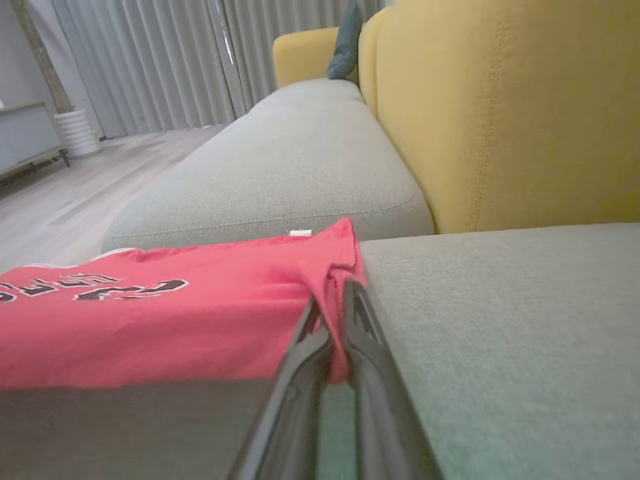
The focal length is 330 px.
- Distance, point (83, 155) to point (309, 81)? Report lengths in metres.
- Just about 2.158 metres.
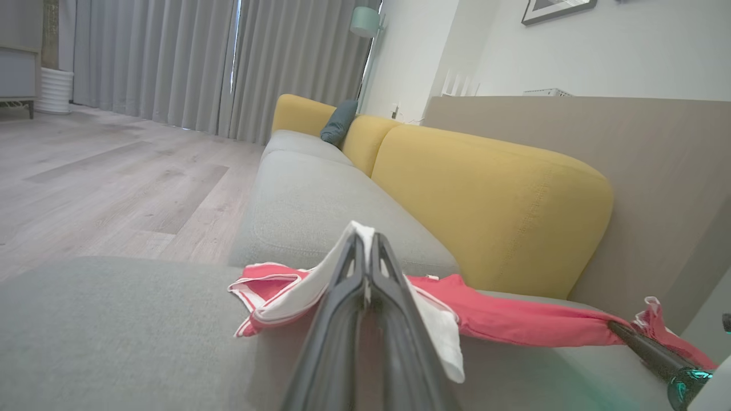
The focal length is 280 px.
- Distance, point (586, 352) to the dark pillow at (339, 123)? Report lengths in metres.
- Just about 2.289 metres.
